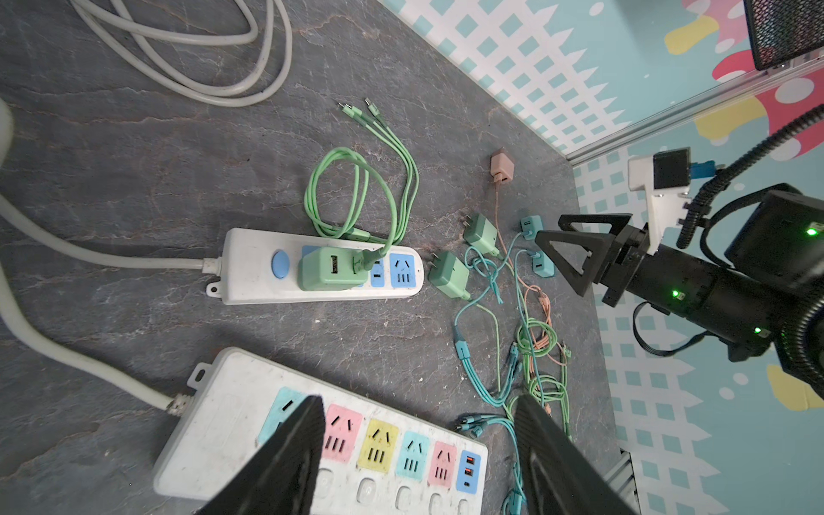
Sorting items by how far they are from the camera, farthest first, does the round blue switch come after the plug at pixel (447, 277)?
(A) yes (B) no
A
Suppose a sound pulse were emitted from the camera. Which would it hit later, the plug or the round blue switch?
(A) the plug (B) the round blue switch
A
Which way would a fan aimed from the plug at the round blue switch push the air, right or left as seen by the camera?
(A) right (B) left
B
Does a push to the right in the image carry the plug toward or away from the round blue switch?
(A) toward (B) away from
B
